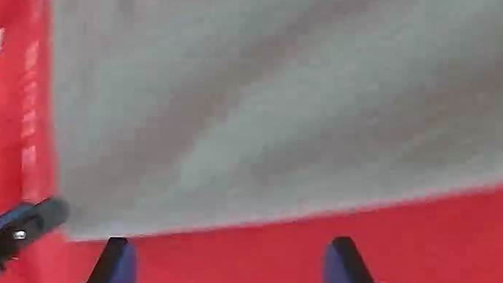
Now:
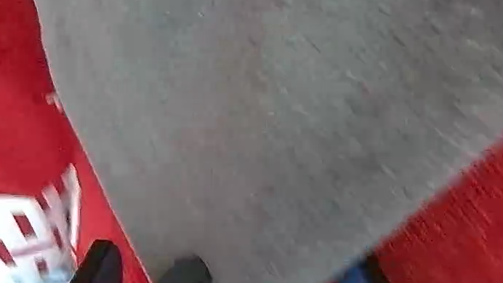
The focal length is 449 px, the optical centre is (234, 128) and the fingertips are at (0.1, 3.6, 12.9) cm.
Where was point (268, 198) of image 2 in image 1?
[157, 186]
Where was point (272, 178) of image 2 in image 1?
[172, 177]
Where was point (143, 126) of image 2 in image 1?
[112, 86]
